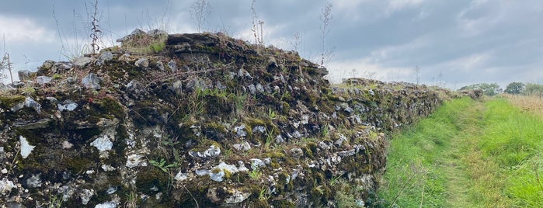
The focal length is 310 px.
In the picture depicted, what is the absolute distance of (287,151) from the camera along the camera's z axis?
435cm

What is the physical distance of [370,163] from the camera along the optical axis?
580 cm

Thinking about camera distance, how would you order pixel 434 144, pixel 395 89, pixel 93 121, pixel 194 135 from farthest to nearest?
1. pixel 395 89
2. pixel 434 144
3. pixel 194 135
4. pixel 93 121

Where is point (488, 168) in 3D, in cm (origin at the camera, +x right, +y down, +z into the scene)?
(503, 151, 722)

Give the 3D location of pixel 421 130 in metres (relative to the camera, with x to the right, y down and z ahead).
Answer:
(5.49, 0.95, 11.40)

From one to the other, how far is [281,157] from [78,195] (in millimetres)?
2281

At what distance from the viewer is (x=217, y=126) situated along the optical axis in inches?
158

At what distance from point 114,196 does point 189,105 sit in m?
1.40

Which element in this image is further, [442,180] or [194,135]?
[442,180]

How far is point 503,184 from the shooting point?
621 cm

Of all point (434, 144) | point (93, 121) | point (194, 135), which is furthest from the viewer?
point (434, 144)

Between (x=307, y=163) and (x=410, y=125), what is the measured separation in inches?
329

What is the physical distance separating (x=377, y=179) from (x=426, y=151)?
4148mm

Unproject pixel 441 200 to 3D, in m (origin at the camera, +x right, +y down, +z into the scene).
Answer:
(3.21, 1.82, 5.86)

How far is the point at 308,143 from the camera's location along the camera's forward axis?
478 centimetres

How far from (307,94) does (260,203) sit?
3141mm

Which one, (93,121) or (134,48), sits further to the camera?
(134,48)

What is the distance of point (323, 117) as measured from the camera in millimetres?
6023

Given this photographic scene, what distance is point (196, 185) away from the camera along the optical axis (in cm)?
322

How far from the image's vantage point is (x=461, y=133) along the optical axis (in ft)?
39.2

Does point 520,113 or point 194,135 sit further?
point 520,113

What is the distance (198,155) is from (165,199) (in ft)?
1.87

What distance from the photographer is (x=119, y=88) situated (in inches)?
140
